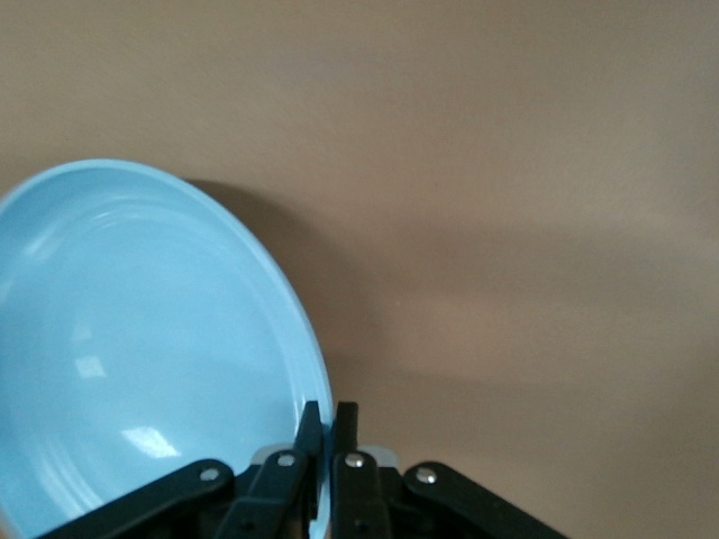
[request] how far away is the surface at (367, 498) from the camera in this shot
Answer in cm. Digits only.
[reply] 9.7
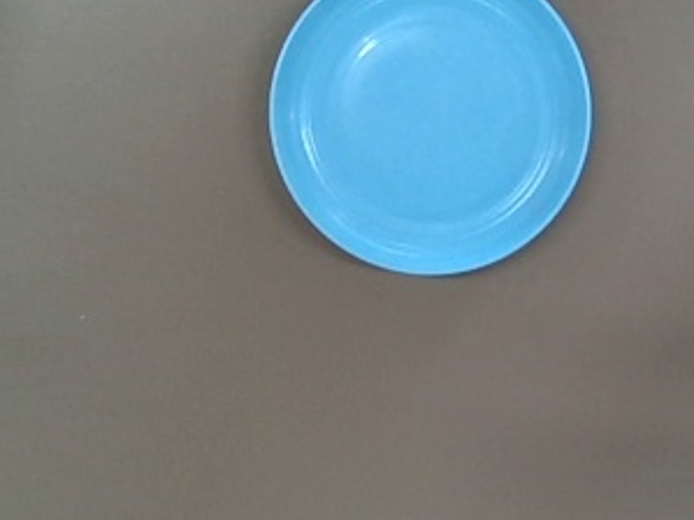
[request] how far away is the surface at (29, 186) from the camera in this shot
Answer in cm. Digits only.
[reply] 60.6
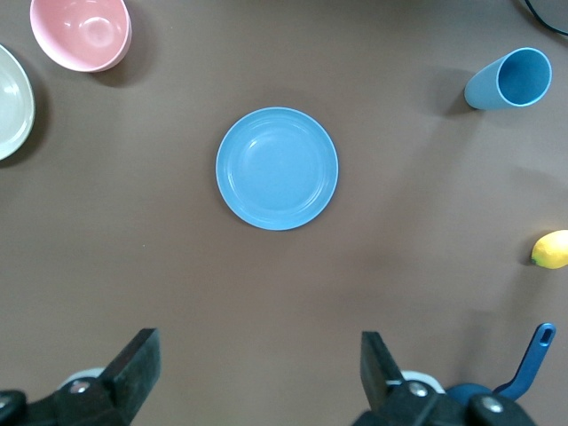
[request] how far away is the surface at (424, 216) from the camera in this shot
Answer in cm. Digits only.
[reply] 60.5
